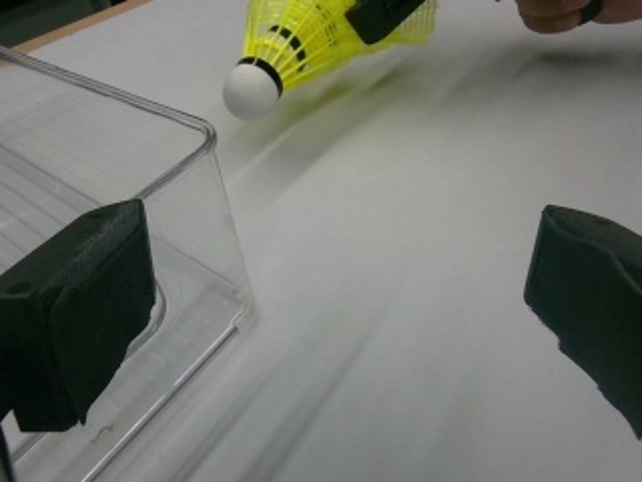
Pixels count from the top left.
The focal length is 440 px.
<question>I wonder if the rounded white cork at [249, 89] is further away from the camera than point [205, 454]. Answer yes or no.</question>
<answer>yes</answer>
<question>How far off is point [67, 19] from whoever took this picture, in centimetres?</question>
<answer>150.6 cm</answer>
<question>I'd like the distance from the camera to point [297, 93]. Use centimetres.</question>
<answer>29.0 cm</answer>
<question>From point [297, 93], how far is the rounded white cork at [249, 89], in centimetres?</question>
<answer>8.1 cm</answer>
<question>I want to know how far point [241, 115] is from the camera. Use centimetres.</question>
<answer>22.4 cm</answer>
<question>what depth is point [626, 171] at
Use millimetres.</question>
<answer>212 mm</answer>
